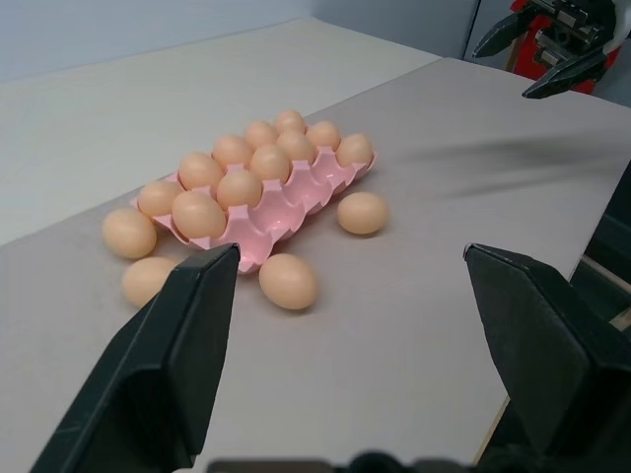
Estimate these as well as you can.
The point at (227, 195) lies at roughly 332 mm from the camera.
As for the point at (366, 367) and the point at (403, 158), the farther away is the point at (403, 158).
Looking through the camera, the point at (403, 178) is about 420 mm away.
The distance from the camera to the point at (292, 291) comes out to 276 mm.
The camera depth at the point at (306, 384) is 242 mm.
Judging by eye, the point at (46, 342) is 255 mm from the camera.
